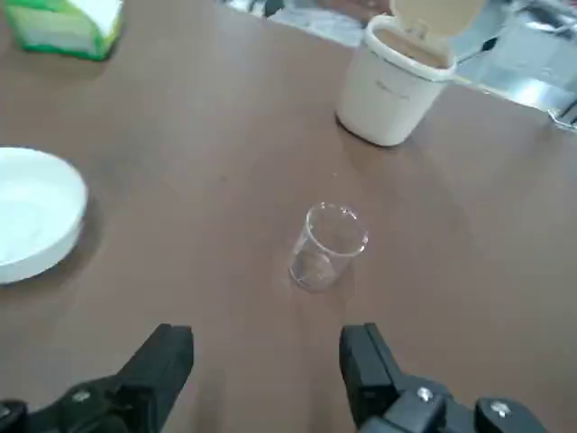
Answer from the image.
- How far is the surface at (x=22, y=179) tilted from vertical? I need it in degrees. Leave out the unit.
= 48
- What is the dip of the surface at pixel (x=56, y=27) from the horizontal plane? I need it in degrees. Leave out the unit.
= 89
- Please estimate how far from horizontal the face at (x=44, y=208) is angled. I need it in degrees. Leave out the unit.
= 22
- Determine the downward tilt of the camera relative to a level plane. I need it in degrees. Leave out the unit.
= 48
